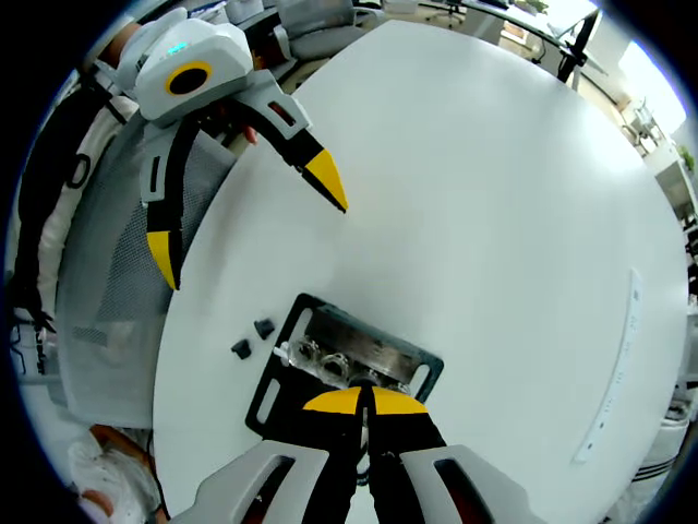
### How far off is the point at (x=555, y=263) from whoever took this picture? Use inches.
7.2 inches.

### Compute the depth of the point at (x=362, y=275) in camera coordinates. Use inches.
7.9 inches.

### Need depth of the point at (x=232, y=141) from the camera. Use inches.
42.5 inches.

### Where along the depth axis is the point at (x=433, y=133), counting from the camera? Use inches.
8.6 inches.

### 2.2 inches — is the point at (x=173, y=281) closer than that to the camera? Return a boolean.
False

### Are the camera and the point at (x=482, y=273) less than 10 inches apart? Return a boolean.
True

